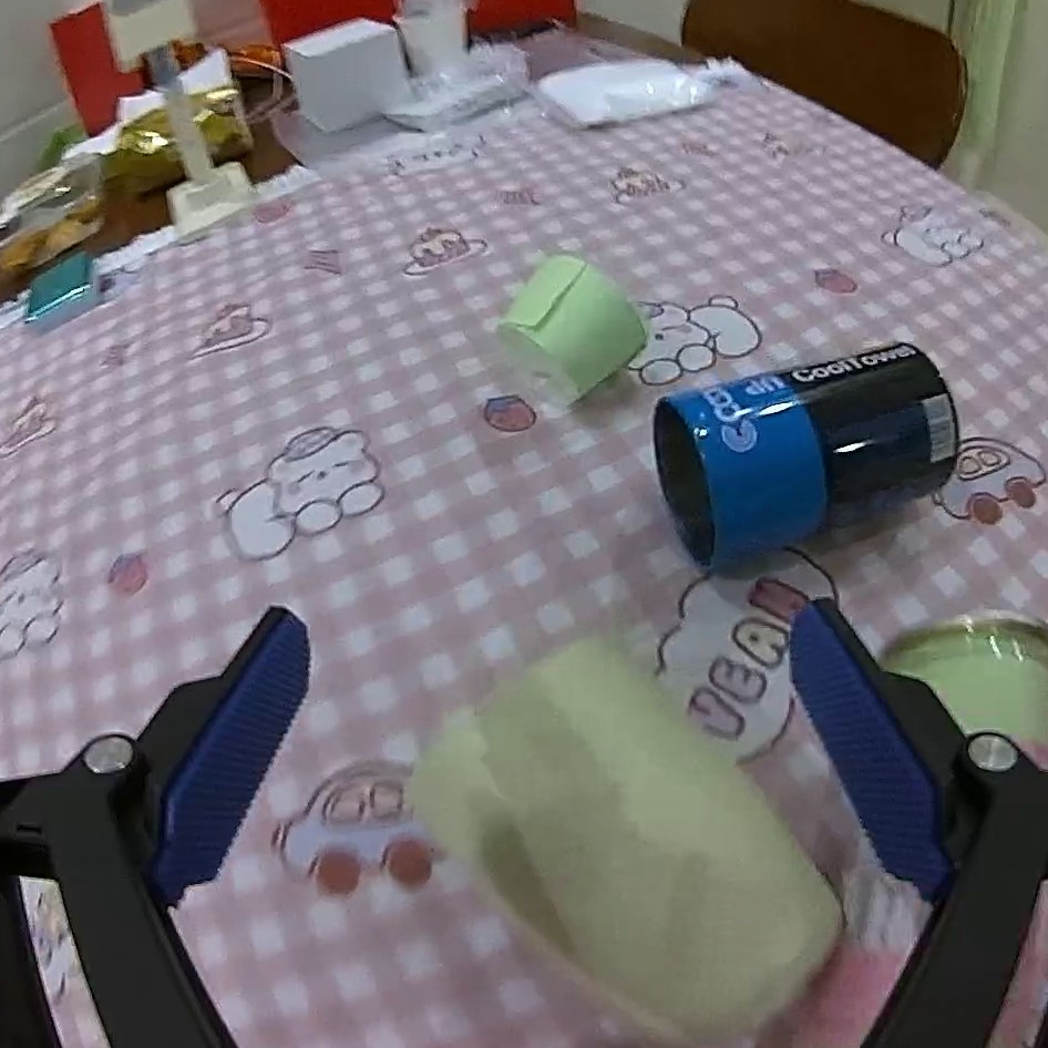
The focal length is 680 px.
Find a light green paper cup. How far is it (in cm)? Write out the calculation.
Pixel: (568, 330)
Edge pixels: (521, 290), (621, 367)
Span in pixels = sqrt((621 - 521)**2 + (367 - 290)**2) = 126 px
Real span ~ 5.6 cm
Distance from the camera = focal length * real span / span in pixels = 680 * 5.6 / 126 = 30.2 cm
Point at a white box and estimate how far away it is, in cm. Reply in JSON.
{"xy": [347, 70], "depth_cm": 57.1}
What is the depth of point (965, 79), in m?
0.536
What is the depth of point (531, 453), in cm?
30.6
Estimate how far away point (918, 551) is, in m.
0.252
